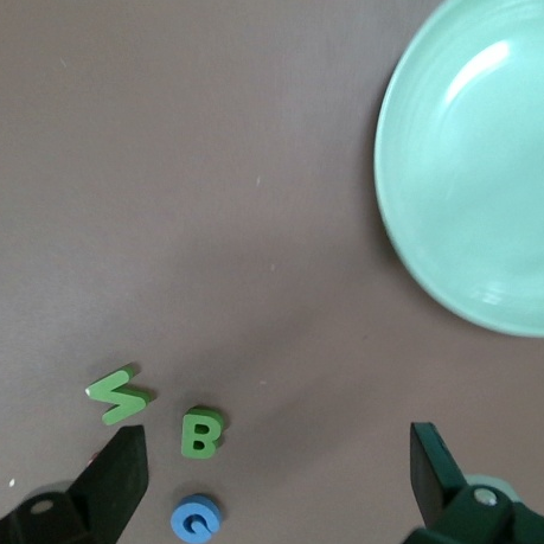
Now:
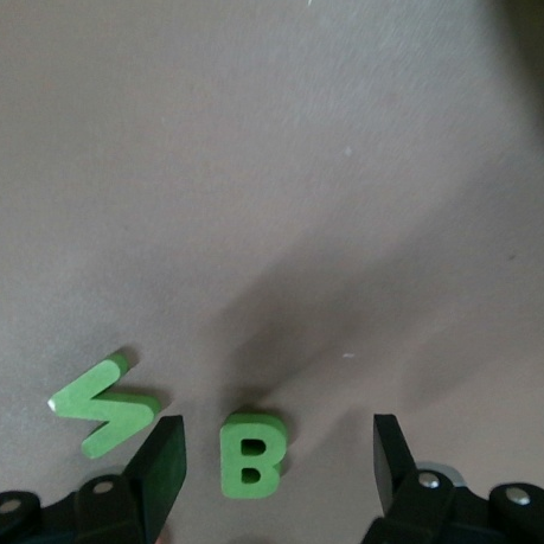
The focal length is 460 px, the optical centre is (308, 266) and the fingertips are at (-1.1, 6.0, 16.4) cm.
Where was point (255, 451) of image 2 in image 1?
[203, 431]
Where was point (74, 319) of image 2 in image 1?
[105, 343]
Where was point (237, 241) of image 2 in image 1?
[204, 311]
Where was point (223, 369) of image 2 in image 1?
[189, 382]
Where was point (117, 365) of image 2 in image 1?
[128, 373]
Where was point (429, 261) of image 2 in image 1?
[315, 333]
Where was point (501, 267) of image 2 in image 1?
[358, 342]
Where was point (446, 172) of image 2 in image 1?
[327, 285]
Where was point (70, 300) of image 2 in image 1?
[104, 332]
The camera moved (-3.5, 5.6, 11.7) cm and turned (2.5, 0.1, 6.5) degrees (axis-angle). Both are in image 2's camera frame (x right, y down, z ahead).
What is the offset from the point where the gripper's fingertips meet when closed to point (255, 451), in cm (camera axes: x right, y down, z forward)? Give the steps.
In image 1: (203, 431)
Lens distortion: small
Corrected for the turn = (203, 431) rotated by (-2.5, -0.1, -6.5) degrees = (221, 465)
Parallax in x = 221 - 255 = -34 px
Pixels from centre = 221 - 308 = -87 px
Depth = (focal length · move right - pixels from centre · move ahead) / parallax = (460 · (-3.5) - (-87) · 11.7) / (-34) = (-1610 - (-1017.9)) / (-34) = -592.1 / (-34) = 17.4 cm
Right of the camera = (x - centre x) · depth / focal length = (255 - 308) · 17.4 / 460 = -2.0 cm
Down from the camera = (y - centre y) · depth / focal length = (451 - 266) · 17.4 / 460 = 7.0 cm
Offset = (right, down, depth) - fingertips = (-2.0, 7.0, 17.4) - (-1.1, 6.0, 16.4) = (-0.9, 1.0, 1.0) cm
Is that point where the fingertips would close? maybe
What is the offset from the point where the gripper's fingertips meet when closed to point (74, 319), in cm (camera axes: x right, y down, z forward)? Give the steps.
In image 1: (105, 343)
Lens distortion: small
Corrected for the turn = (105, 343) rotated by (-2.5, -0.1, -6.5) degrees = (113, 387)
Parallax in y = 387 - 319 = 68 px
Pixels from centre = 387 - 266 = 121 px
Depth = (focal length · move down - pixels from centre · move ahead) / parallax = (460 · 5.6 - 121 · 11.7) / 68 = (2576 - 1415.7) / 68 = 1160.3 / 68 = 17.1 cm
Right of the camera = (x - centre x) · depth / focal length = (74 - 308) · 17.1 / 460 = -8.7 cm
Down from the camera = (y - centre y) · depth / focal length = (319 - 266) · 17.1 / 460 = 2.0 cm
Offset = (right, down, depth) - fingertips = (-8.7, 2.0, 17.1) - (-1.1, 6.0, 16.4) = (-7.6, -4.0, 0.7) cm
Is that point where the fingertips would close? no
